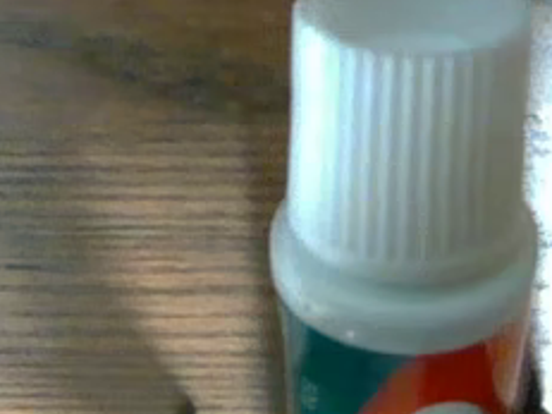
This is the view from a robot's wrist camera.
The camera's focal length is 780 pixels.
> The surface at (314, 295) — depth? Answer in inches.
~2.5 inches
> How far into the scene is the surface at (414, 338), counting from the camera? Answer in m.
~0.062 meters
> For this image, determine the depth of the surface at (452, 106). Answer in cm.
~5.4 centimeters
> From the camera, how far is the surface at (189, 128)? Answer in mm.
~72 millimeters
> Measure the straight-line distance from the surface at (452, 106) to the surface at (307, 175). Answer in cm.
~1.3 centimeters
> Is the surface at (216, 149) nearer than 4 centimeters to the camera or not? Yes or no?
No
